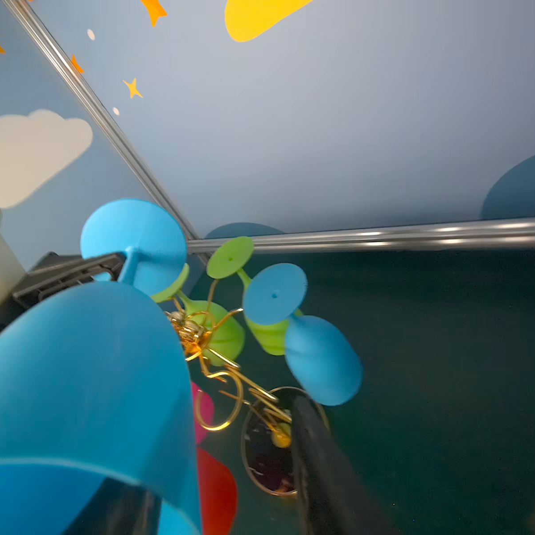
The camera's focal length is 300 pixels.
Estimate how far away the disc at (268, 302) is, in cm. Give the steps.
Actual size ≈ 7.3 cm
Edge pixels: (255, 323), (294, 265)
Size in pixels = √((294 − 255)² + (323 − 265)²) = 70 px
Depth = focal length × actual size / size in pixels = 300 × 7.3 / 70 = 31.3 cm
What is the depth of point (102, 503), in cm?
6.1
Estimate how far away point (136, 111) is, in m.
0.78
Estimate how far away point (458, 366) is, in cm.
45.0
